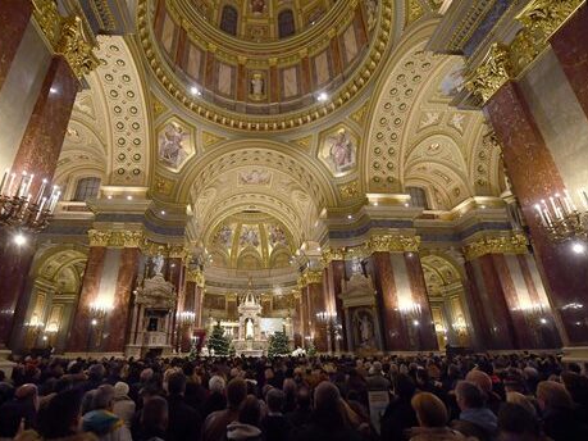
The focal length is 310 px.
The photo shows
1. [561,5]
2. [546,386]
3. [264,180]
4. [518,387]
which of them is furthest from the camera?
[264,180]

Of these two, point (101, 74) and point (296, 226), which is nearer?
point (101, 74)

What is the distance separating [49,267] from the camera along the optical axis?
1711 cm

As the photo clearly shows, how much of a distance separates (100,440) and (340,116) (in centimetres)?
1715

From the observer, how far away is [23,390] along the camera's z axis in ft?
8.51

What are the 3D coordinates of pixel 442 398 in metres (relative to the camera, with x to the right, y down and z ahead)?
(1.77, 2.14, 3.95)

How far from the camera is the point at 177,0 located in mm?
15952

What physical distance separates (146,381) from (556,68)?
8.80m

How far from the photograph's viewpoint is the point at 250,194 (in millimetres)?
25589

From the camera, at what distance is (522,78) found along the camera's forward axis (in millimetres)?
6855

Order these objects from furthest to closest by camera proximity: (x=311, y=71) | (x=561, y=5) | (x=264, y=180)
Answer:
(x=264, y=180), (x=311, y=71), (x=561, y=5)

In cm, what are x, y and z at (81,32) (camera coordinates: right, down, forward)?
(-439, -386, 593)

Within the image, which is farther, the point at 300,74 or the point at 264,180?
the point at 264,180

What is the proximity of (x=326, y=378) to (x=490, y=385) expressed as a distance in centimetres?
231

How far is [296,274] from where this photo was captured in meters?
30.1

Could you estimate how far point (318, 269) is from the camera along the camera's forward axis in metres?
20.5

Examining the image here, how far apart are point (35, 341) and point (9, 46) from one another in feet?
64.5

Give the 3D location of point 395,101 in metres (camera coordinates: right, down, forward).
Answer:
(4.76, -5.70, 15.47)

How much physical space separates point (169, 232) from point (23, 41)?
1145 centimetres

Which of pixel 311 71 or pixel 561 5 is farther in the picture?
pixel 311 71

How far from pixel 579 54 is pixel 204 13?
1911 cm

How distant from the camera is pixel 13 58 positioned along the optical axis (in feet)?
14.5

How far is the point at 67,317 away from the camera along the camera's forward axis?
61.6 ft
